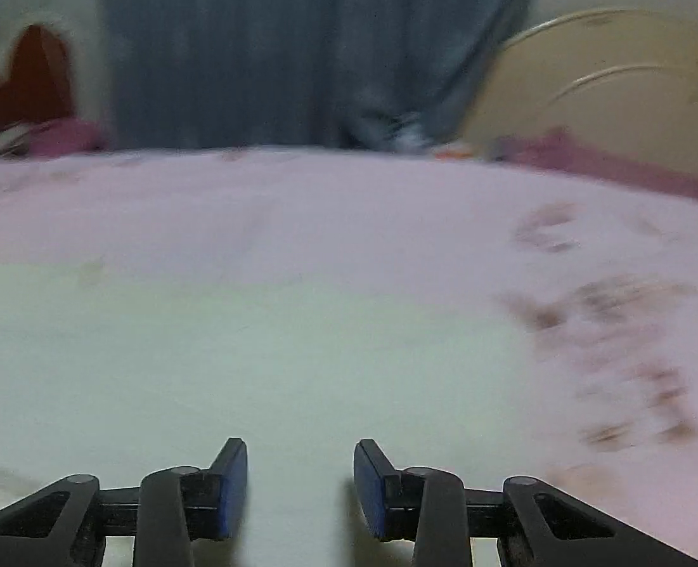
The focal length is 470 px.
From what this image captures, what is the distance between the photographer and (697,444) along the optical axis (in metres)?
0.206

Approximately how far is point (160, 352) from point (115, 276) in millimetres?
87

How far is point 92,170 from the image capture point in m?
0.413

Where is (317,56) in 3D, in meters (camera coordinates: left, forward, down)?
(0.081, 1.330, -0.703)

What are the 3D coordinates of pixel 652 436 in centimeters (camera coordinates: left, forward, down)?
(-17.2, 21.4, 7.8)

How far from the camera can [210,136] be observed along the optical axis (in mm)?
1473

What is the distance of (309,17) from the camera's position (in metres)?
1.260

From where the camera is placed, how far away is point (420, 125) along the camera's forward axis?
4.597 ft

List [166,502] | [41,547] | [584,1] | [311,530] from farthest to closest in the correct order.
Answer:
[584,1]
[311,530]
[166,502]
[41,547]

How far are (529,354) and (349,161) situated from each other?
27.3cm

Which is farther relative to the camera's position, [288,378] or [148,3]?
[148,3]

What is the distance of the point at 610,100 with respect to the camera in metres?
1.354

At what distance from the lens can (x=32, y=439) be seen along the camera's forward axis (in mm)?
173

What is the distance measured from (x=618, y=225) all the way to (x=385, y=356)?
321mm

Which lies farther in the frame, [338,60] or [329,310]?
[338,60]

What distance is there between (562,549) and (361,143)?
145.2cm

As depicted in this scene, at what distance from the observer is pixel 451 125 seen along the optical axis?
1410 millimetres

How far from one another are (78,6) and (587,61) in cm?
170.2

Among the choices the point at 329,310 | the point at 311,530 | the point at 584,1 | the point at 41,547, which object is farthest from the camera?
the point at 584,1

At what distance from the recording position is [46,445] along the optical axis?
17.2 centimetres

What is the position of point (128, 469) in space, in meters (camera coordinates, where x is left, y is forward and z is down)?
(0.091, 0.169, 0.076)

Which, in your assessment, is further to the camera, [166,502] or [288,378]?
[288,378]

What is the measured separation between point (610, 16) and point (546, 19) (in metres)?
0.239
